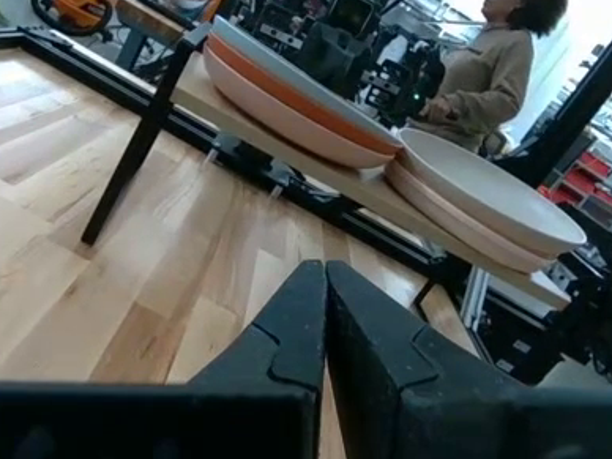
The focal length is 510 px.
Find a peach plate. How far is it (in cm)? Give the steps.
Position in the image: (319, 141)
Edges: (207, 70), (372, 166)
Size in the image = √((372 − 207)² + (166 − 70)²) = 191 px
Actual size ≈ 15.1 cm
Depth = focal length × actual size / size in the image = 510 × 15.1 / 191 = 40.3 cm
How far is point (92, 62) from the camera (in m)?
0.764
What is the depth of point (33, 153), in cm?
48.5
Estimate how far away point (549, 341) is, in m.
0.854
